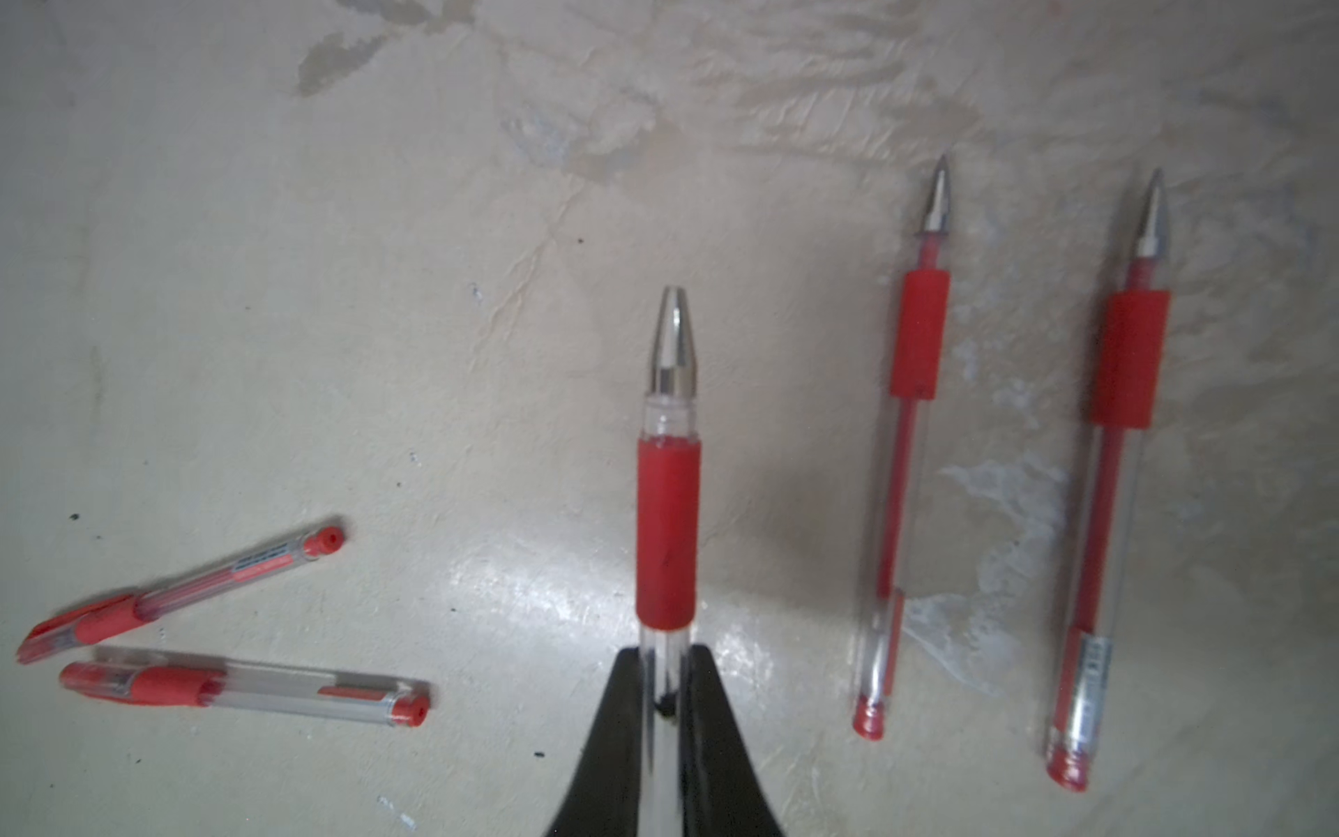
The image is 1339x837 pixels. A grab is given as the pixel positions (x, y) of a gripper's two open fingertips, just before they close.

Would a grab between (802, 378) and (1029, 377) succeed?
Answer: Yes

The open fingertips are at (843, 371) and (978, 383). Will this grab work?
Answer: Yes

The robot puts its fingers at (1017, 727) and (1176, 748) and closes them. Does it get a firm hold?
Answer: No

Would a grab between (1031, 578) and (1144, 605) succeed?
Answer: Yes

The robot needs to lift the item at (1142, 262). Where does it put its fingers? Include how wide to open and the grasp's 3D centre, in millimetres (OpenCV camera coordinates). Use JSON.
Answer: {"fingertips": [[1030, 458], [1176, 472]], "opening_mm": 31, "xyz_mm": [107, 12, 115]}

